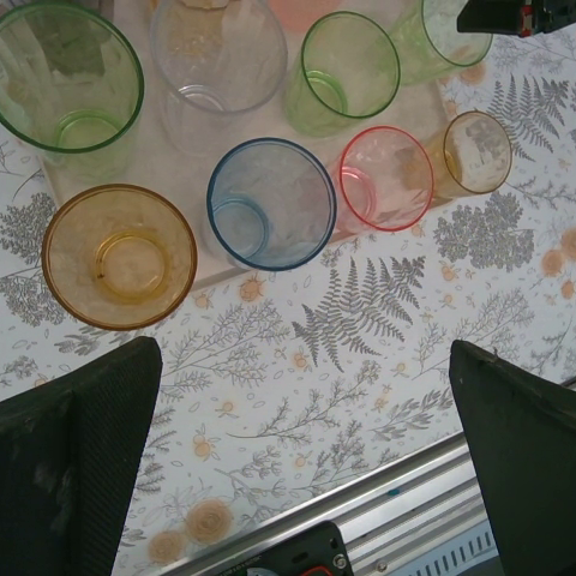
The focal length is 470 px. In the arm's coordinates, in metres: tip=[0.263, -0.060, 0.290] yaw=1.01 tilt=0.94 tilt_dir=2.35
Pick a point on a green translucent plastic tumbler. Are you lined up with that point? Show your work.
Green translucent plastic tumbler: pixel (59, 71)
Where the gripper would land if it went straight down: (211, 321)
Gap right in the image: about -0.111 m
Gap up in the image: about 0.171 m
Image right, in the arm's axes = (cos(yaw), sin(yaw)) = (cos(1.01), sin(1.01)) = (0.532, 0.847)
Image up, in the arm's axes = (-sin(yaw), cos(yaw)) = (-0.847, 0.532)
Move = gap right * image right + gap up * image up = -0.111 * (0.532, 0.847) + 0.171 * (-0.847, 0.532) = (-0.204, -0.003) m
New position = tip + move = (0.263, -0.060) + (-0.204, -0.003) = (0.059, -0.063) m
Distance to move = sqrt((-0.204)^2 + (-0.003)^2) = 0.204 m
Lined up (within 0.02 m)? 0.204 >= 0.02, so no
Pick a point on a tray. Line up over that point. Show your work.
Tray: pixel (179, 177)
Where the gripper would land if it went straight down: (211, 321)
Gap right in the image: about -0.029 m
Gap up in the image: about 0.126 m
Image right, in the arm's axes = (cos(yaw), sin(yaw)) = (cos(1.01), sin(1.01)) = (0.532, 0.847)
Image up, in the arm's axes = (-sin(yaw), cos(yaw)) = (-0.847, 0.532)
Move = gap right * image right + gap up * image up = -0.029 * (0.532, 0.847) + 0.126 * (-0.847, 0.532) = (-0.122, 0.042) m
New position = tip + move = (0.263, -0.060) + (-0.122, 0.042) = (0.141, -0.018) m
Distance to move = sqrt((-0.122)^2 + 0.042^2) = 0.129 m
Already lined up (within 0.02 m)? 0.129 >= 0.02, so no
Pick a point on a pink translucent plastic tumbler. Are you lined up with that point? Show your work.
Pink translucent plastic tumbler: pixel (382, 173)
Where the gripper would land if it went straight down: (211, 321)
Gap right in the image: about 0.155 m
Gap up in the image: about 0.137 m
Image right, in the arm's axes = (cos(yaw), sin(yaw)) = (cos(1.01), sin(1.01)) = (0.532, 0.847)
Image up, in the arm's axes = (-sin(yaw), cos(yaw)) = (-0.847, 0.532)
Move = gap right * image right + gap up * image up = 0.155 * (0.532, 0.847) + 0.137 * (-0.847, 0.532) = (-0.034, 0.204) m
New position = tip + move = (0.263, -0.060) + (-0.034, 0.204) = (0.229, 0.144) m
Distance to move = sqrt((-0.034)^2 + 0.204^2) = 0.207 m
Lined up (within 0.02 m)? 0.207 >= 0.02, so no
